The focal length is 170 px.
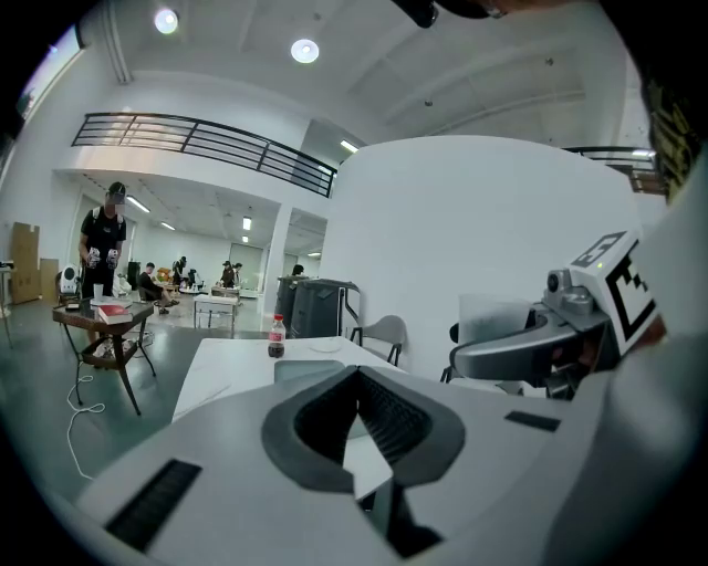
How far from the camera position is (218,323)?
2.553 meters

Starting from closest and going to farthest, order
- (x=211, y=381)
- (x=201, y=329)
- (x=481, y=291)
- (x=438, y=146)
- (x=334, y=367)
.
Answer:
(x=211, y=381)
(x=334, y=367)
(x=481, y=291)
(x=438, y=146)
(x=201, y=329)

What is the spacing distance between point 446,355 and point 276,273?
2745mm

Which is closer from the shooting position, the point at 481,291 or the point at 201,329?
the point at 481,291

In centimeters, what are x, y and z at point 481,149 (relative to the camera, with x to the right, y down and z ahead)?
(120.5, -127.7, 108.4)

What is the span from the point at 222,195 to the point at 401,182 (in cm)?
336.1

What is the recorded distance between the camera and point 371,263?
208.1 cm

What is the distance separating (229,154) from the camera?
2100 mm

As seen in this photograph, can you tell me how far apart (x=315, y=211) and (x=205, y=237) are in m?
4.632

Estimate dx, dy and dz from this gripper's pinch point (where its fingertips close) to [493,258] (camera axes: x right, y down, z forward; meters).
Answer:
(1.054, -0.253, 0.935)

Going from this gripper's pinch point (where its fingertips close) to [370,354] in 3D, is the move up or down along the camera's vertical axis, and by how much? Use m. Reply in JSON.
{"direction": "down", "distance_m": 0.274}

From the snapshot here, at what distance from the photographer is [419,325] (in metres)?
1.463

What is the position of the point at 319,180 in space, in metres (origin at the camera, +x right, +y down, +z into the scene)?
(-0.773, -2.270, 3.262)

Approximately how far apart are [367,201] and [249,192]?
6.604ft

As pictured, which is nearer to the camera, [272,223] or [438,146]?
[438,146]

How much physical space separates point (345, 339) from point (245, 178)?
3.133 metres

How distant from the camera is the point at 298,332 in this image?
161.8 centimetres

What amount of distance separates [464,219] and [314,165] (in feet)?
11.809

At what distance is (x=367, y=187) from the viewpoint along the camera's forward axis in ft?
7.705

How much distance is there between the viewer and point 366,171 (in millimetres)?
2428

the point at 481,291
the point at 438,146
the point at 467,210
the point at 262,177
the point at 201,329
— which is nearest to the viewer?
the point at 481,291

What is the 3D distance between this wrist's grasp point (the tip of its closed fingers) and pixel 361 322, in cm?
200.7

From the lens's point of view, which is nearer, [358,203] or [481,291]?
[481,291]

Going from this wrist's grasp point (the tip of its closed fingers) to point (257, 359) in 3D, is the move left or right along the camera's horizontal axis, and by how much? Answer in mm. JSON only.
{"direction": "left", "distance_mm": 348}

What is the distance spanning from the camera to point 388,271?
184.0cm

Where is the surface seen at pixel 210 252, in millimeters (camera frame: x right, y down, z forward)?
(-4959, -1093, 4653)

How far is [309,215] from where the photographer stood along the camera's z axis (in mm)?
3067
